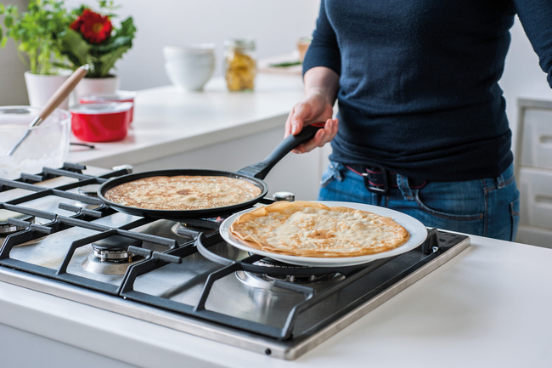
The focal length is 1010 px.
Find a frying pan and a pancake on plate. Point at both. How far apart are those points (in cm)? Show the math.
Frying pan: at (242, 175), depth ~ 161.1 cm
Pancake on plate: at (318, 229), depth ~ 140.2 cm
Offset in the image plane ~ 13.6 cm
Depth offset = 161.1 - 140.2 = 20.9 cm
Distance = sqrt(offset in the image plane**2 + depth offset**2) = sqrt(13.6**2 + 20.9**2) = 24.9 cm
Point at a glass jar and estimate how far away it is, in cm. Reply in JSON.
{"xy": [239, 64], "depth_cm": 283.9}
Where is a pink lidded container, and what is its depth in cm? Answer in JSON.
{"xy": [101, 121], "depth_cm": 213.5}
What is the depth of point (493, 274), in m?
1.40
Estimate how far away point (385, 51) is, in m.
1.79
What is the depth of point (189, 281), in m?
1.35
